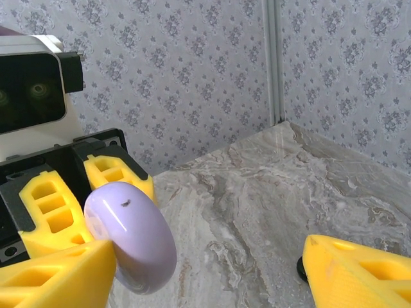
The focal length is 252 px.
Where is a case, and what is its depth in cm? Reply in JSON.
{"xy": [131, 237], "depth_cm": 8.8}
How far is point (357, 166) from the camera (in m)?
0.581
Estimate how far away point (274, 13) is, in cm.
71.4
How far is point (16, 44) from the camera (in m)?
0.122
